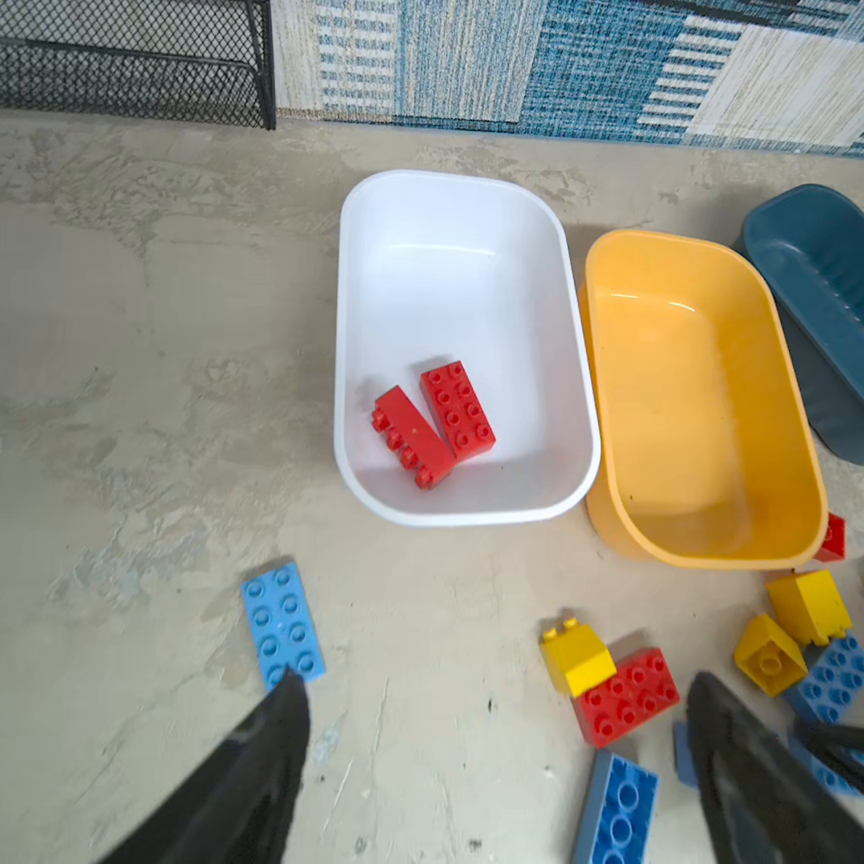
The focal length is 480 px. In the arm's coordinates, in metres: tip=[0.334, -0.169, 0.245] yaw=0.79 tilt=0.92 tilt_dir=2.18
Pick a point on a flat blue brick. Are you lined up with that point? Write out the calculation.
Flat blue brick: pixel (281, 632)
Where the gripper would land if lowered straight down: (409, 669)
Error right in the picture ≈ -0.075 m
Error up in the picture ≈ 0.019 m
Picture right, in the arm's axes = (cos(yaw), sin(yaw)) = (cos(0.79), sin(0.79)) = (0.704, 0.710)
Picture up, in the arm's axes = (-sin(yaw), cos(yaw)) = (-0.710, 0.704)
Move = error right × picture right + error up × picture up = -0.075 × (0.704, 0.710) + 0.019 × (-0.710, 0.704) = (-0.066, -0.040) m
Target = tip + move = (0.334, -0.169) + (-0.066, -0.040) = (0.268, -0.209) m
Distance to move = √((-0.066)² + (-0.040)²) = 0.077 m
Lined up (within 0.02 m)? 0.077 ≥ 0.02, so no
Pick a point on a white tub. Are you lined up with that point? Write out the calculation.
White tub: pixel (454, 285)
Where the gripper would land if lowered straight down: (409, 669)
Error right in the picture ≈ 0.020 m
Error up in the picture ≈ 0.269 m
Picture right, in the arm's axes = (cos(yaw), sin(yaw)) = (cos(0.79), sin(0.79)) = (0.704, 0.710)
Picture up, in the arm's axes = (-sin(yaw), cos(yaw)) = (-0.710, 0.704)
Move = error right × picture right + error up × picture up = 0.020 × (0.704, 0.710) + 0.269 × (-0.710, 0.704) = (-0.177, 0.204) m
Target = tip + move = (0.334, -0.169) + (-0.177, 0.204) = (0.157, 0.035) m
Distance to move = √((-0.177)² + 0.204²) = 0.270 m
Lined up (within 0.02 m)? 0.270 ≥ 0.02, so no
